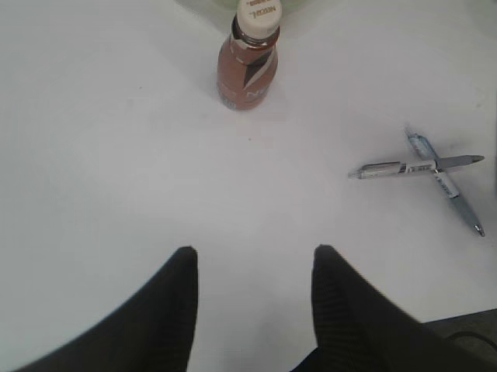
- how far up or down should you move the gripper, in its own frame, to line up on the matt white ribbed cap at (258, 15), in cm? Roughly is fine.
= up 8
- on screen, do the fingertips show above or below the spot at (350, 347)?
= above
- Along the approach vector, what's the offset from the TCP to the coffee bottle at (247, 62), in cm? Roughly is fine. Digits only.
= 23
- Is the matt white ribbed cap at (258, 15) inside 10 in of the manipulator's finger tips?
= yes
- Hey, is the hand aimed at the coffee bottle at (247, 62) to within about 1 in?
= no
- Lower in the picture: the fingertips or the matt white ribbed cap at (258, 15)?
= the fingertips
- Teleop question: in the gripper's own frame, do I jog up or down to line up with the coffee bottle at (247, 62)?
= up
